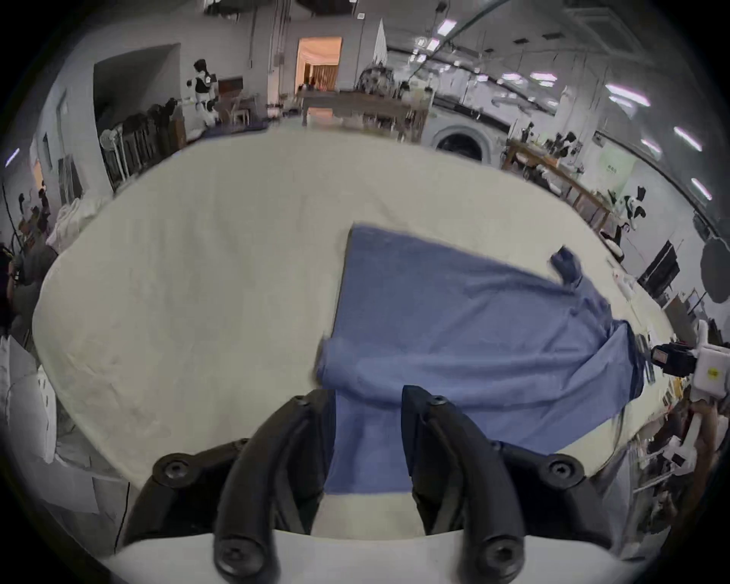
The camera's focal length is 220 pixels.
What's the distance to the surface at (219,214) from the camera position? Tell me briefly.
Looks like 27.9 cm.
How far into the scene is the surface at (272,325), counting from the camera? Tell me briefly.
Looks like 19.6 cm.
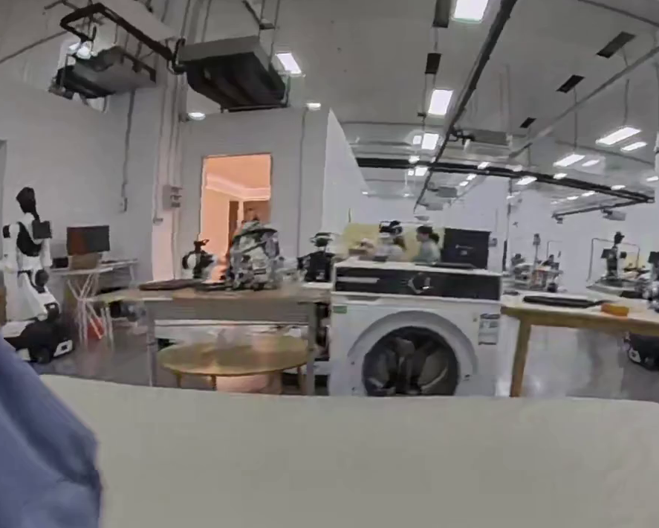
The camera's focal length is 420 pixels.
What's the distance to the surface at (410,207) from the camera position? Tell me briefly.
Looks like 826.0 cm.
How far into the scene is the surface at (274,337), counting from the camera? Tell me briefly.
Looks like 217.1 cm.
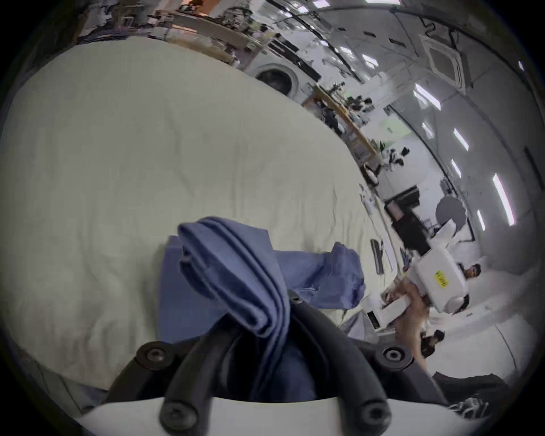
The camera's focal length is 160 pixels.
What's the distance to the surface at (305,235) from the camera position? Tell me briefly.
Looks like 36.4 cm.
How far into the scene is the surface at (237,120), counting from the camera? Tell me briefly.
Looks like 37.9 cm.
